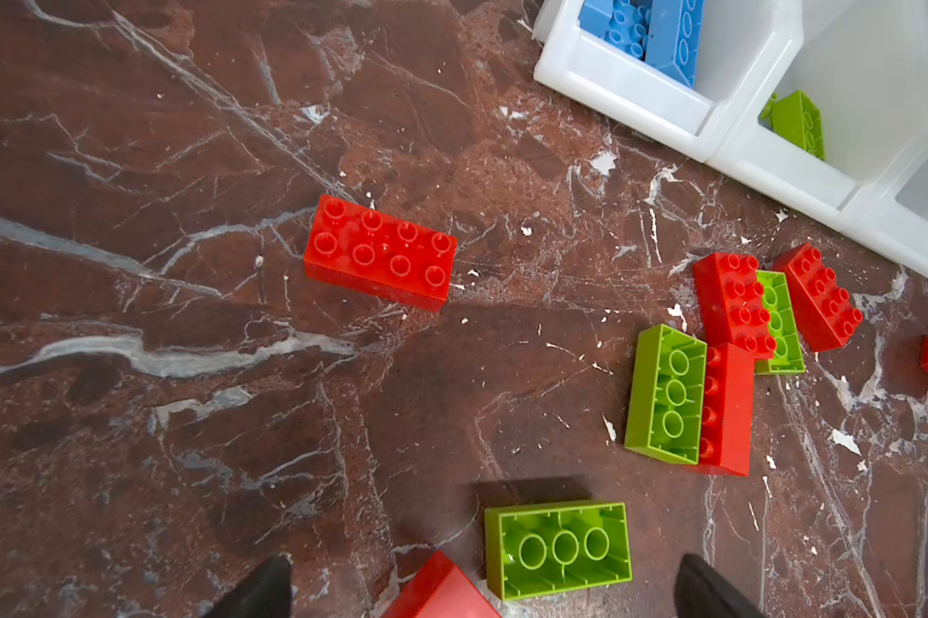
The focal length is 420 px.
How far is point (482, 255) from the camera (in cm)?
22.8
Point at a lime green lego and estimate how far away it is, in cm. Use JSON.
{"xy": [556, 548], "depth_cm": 19.2}
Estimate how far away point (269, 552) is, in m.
0.168
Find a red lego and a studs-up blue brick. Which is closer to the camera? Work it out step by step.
Red lego: pixel (373, 254), depth ≈ 18.3 cm
Studs-up blue brick: pixel (678, 7), depth ≈ 24.9 cm
Depths: 18.3 < 24.9
Closer to the camera: red lego
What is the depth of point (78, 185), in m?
0.173
